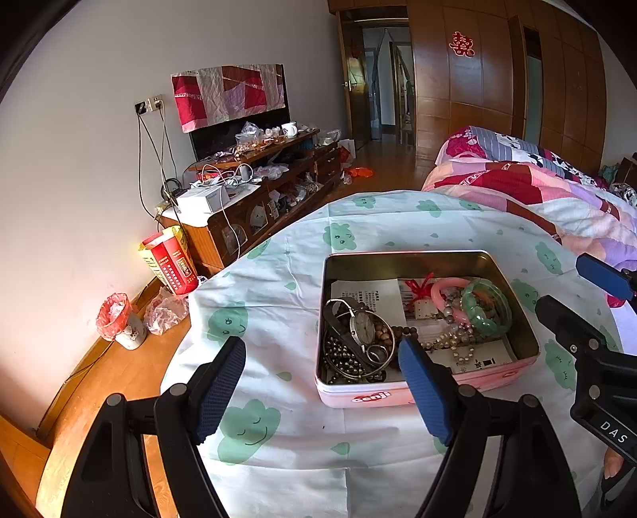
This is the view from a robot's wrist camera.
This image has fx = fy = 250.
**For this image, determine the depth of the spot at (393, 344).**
0.198 metres

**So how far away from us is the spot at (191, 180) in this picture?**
1.236 metres

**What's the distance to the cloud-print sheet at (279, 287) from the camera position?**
0.290 metres

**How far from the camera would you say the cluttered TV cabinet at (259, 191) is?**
1.204 metres

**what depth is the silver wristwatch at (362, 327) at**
0.202 metres

